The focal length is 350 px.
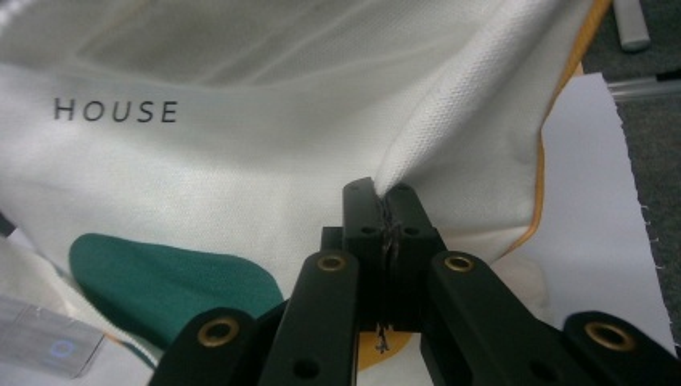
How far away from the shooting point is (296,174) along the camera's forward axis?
0.153m

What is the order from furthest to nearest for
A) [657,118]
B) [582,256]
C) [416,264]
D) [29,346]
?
[657,118], [29,346], [582,256], [416,264]

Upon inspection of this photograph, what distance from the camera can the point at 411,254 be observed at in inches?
3.06

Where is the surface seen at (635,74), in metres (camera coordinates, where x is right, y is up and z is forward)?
(0.900, 0.358, 1.056)

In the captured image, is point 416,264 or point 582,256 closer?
point 416,264

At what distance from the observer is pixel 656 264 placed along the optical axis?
20.0cm

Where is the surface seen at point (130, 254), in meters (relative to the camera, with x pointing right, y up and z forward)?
(-0.098, -0.029, 0.164)

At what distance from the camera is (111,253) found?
16.5cm

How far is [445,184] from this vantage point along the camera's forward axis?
0.138 meters

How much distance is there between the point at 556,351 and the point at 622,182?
249mm

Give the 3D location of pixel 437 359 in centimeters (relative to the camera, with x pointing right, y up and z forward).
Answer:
(2.0, -3.3, 7.0)

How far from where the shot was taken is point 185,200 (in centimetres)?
15.7

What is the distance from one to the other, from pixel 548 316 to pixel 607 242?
0.205 feet

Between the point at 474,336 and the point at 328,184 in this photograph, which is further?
the point at 328,184

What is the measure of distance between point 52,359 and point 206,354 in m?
0.418

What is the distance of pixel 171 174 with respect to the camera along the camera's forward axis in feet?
0.520

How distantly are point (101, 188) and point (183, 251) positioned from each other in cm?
4.9

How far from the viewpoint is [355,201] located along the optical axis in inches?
3.84

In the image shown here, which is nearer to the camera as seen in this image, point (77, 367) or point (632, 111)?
point (77, 367)

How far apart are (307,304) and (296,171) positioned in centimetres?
9.8

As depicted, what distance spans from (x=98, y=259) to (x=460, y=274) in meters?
0.170

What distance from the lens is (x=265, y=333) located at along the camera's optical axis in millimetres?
62

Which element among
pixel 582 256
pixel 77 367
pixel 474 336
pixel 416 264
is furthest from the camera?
pixel 77 367
